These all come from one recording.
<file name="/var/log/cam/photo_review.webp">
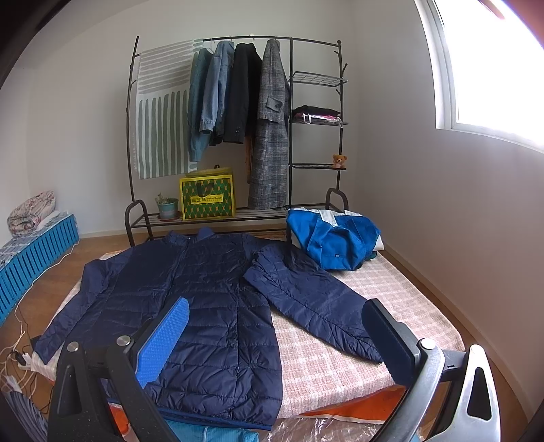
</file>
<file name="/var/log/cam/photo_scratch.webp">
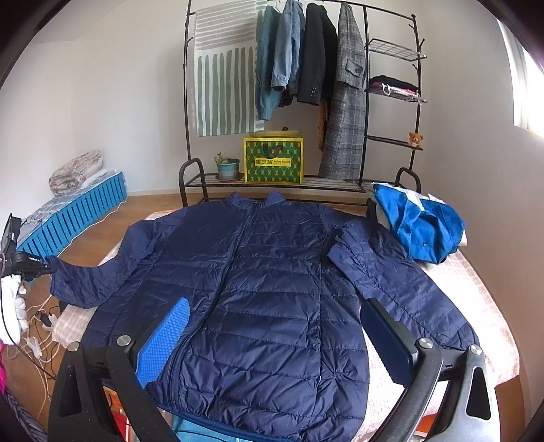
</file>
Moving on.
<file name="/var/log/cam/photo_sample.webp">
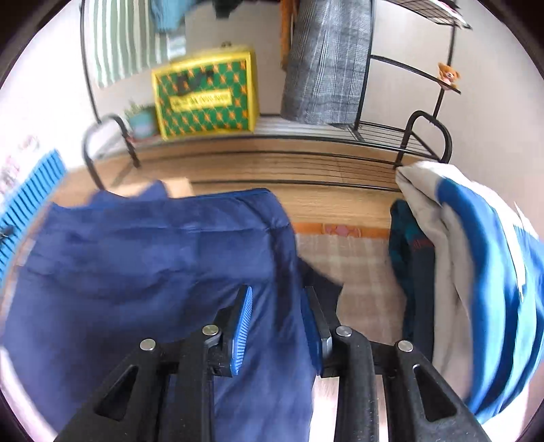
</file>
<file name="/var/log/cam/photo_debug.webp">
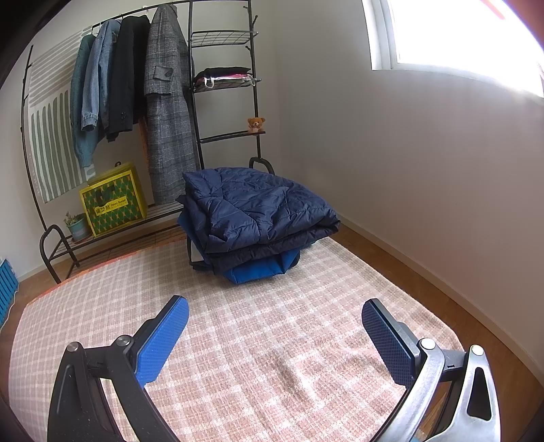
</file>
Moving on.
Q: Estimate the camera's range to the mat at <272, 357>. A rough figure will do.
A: approximately 10 inches
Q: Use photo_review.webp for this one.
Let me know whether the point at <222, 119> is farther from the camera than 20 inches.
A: yes
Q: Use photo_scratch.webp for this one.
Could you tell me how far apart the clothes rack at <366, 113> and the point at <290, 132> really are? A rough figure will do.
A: approximately 18 inches
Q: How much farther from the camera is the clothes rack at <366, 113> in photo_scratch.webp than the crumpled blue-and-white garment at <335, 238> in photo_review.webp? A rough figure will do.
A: 10 inches
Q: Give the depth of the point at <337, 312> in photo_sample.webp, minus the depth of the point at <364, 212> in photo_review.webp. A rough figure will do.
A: -58 inches
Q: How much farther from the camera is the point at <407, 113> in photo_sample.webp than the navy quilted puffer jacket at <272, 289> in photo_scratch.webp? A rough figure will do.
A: 16 inches
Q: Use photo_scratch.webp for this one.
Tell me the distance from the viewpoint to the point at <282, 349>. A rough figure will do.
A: approximately 11 inches
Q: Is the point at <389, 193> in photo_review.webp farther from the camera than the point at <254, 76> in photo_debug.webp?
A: yes
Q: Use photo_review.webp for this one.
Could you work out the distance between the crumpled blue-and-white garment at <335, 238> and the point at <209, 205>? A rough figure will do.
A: approximately 34 inches
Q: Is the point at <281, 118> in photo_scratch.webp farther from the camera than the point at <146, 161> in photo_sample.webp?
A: yes
